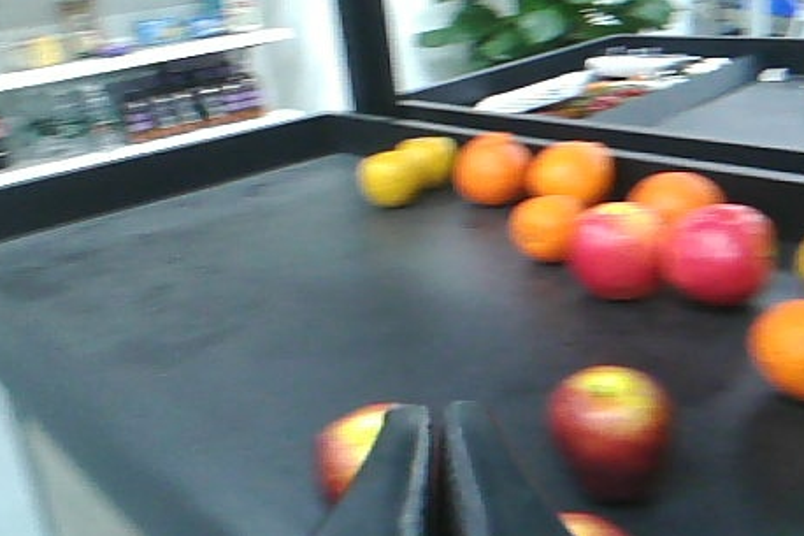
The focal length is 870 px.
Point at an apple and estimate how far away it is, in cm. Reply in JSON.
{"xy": [606, 412], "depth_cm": 52.1}
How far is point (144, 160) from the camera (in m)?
1.322
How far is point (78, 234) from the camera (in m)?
1.202
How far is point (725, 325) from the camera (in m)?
0.769
